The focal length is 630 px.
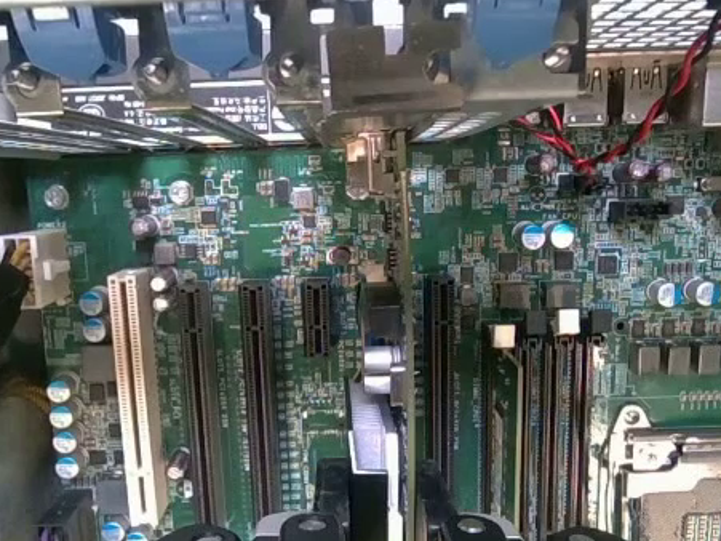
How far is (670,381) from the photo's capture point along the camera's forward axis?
0.720 ft

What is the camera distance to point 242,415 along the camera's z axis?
8.45 inches

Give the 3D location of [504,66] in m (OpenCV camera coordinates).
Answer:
(0.021, -0.030, 0.094)

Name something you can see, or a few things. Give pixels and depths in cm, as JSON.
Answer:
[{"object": "gpu", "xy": [373, 424], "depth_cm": 15.2}]

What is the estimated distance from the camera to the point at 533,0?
8.2 centimetres

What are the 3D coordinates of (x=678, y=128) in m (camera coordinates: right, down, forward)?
(0.095, -0.042, 0.192)

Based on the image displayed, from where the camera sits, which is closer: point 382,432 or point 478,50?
point 478,50

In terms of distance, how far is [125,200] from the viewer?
0.20 metres

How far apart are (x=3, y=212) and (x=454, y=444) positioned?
169 mm

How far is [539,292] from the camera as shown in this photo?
0.698 ft

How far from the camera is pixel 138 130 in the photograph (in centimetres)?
13.8

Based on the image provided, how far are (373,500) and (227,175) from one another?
0.11 m

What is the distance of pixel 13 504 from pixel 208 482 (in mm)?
63

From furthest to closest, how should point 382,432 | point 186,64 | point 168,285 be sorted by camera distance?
point 168,285
point 382,432
point 186,64

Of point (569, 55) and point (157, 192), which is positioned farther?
point (157, 192)

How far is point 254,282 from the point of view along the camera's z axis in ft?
0.67

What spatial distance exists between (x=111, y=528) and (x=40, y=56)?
17.9 cm

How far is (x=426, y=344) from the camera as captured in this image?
210mm
